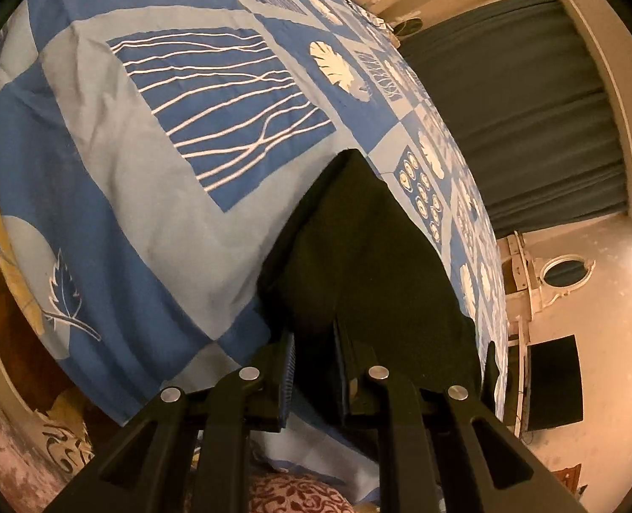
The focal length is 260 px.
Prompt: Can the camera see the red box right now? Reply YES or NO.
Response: NO

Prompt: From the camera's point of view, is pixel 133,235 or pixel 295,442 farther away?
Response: Pixel 295,442 is more distant.

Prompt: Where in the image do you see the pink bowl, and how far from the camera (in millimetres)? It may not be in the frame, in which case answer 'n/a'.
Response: n/a

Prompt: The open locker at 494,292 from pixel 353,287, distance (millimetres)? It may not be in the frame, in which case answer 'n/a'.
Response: n/a

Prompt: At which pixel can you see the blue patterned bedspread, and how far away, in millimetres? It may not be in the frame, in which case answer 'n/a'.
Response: 143,152, 93 mm

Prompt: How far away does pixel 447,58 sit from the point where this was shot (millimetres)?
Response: 1858 mm from the camera.

